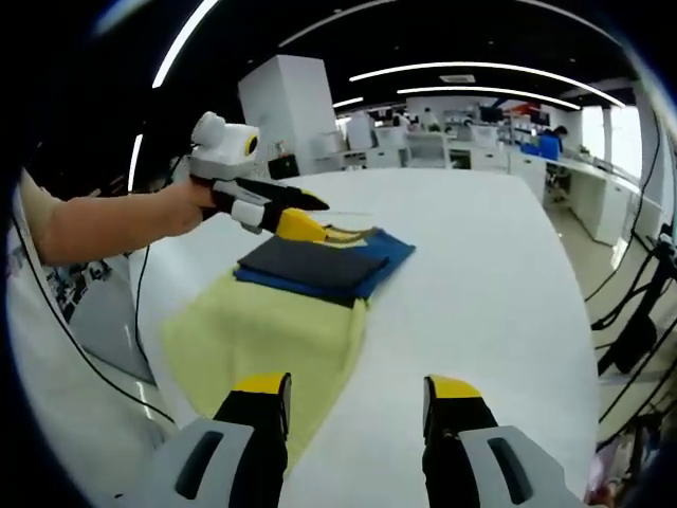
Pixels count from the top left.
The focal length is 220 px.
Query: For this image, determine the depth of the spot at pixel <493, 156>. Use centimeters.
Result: About 160.8 centimeters from the camera.
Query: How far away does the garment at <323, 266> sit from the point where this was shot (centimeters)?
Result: 36.0 centimeters, roughly.
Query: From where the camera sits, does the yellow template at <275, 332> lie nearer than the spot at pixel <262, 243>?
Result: Yep.
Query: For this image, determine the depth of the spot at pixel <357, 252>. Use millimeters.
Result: Roughly 379 millimeters.
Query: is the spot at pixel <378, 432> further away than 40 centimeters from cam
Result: Nope.
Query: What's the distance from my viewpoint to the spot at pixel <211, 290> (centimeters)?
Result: Roughly 38.0 centimeters from the viewpoint.
